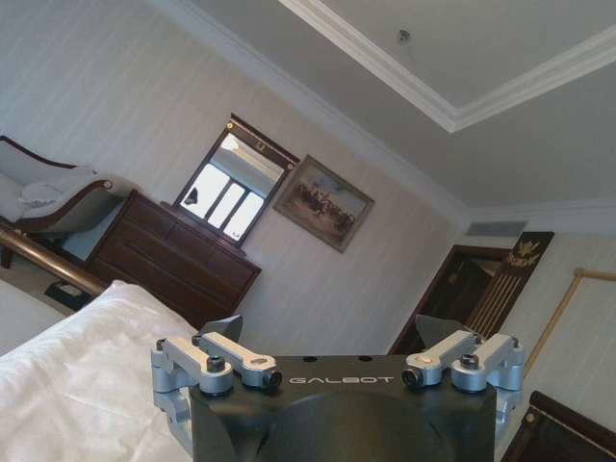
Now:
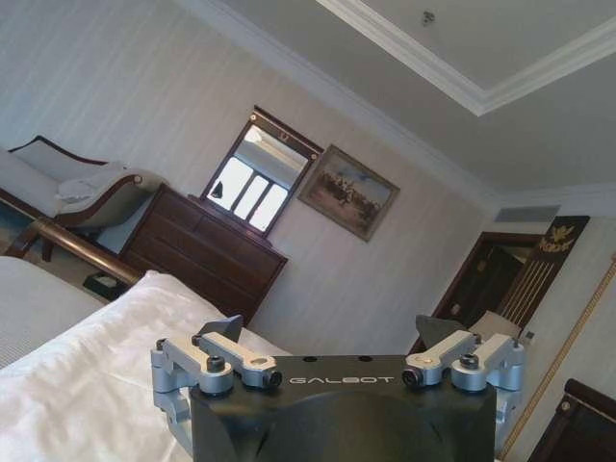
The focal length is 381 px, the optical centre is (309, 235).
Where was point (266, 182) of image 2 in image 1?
[242, 190]
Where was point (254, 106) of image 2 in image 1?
[231, 114]
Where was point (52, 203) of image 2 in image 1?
[14, 207]
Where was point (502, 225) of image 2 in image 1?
[473, 239]
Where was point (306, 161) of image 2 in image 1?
[282, 170]
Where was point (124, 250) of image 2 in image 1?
[91, 258]
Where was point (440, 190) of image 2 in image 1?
[413, 203]
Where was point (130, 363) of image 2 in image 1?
[87, 382]
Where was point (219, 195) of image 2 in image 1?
[194, 203]
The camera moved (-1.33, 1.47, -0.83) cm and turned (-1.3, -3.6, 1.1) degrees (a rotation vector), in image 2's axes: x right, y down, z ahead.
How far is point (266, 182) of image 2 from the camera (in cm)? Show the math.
In image 1: (242, 190)
Lens distortion: small
With the camera's turn undone = (242, 190) rotated by (1.3, 3.6, -1.1) degrees = (265, 183)
Disparity in x = 265 - 266 = -1 px, too small to triangulate
Depth: about 344.0 cm
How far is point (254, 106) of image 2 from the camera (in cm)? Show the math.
In image 1: (231, 114)
Lens distortion: small
With the camera's turn undone = (231, 114) rotated by (1.3, 3.6, -1.1) degrees = (253, 107)
Disparity in x = 253 - 254 = -1 px, too small to triangulate
Depth: about 333.3 cm
